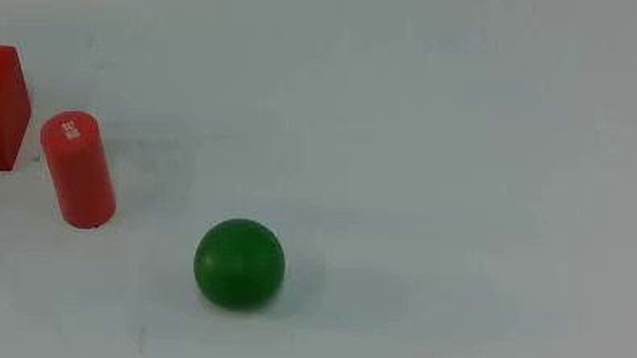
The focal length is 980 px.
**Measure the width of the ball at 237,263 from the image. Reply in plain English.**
It measures about 1.6 inches.

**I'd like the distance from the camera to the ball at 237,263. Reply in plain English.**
That's 17.5 inches.

